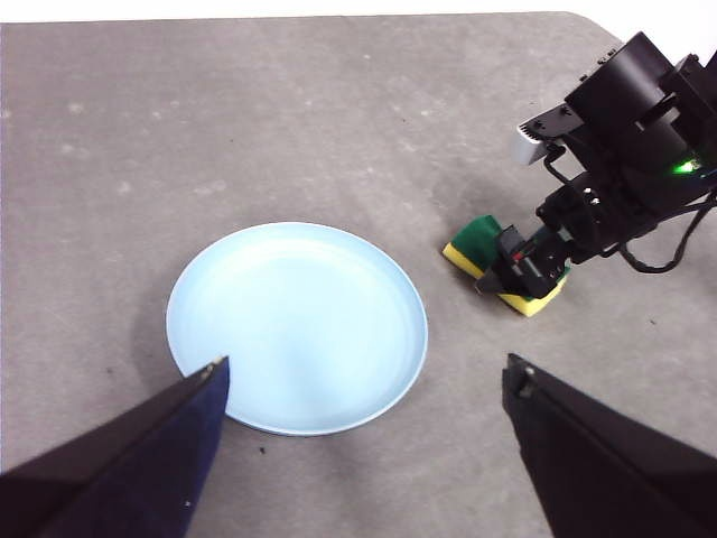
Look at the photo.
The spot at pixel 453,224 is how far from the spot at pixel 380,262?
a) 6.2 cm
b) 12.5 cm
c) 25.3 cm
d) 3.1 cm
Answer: b)
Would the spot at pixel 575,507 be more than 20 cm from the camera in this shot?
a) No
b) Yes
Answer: a)
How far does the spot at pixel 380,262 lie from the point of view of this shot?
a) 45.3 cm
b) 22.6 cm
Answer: a)
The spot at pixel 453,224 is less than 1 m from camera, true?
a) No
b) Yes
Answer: b)
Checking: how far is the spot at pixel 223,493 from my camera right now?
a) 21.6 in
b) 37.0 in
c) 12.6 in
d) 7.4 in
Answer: c)
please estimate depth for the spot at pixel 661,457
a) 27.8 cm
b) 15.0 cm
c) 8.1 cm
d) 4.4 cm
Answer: c)
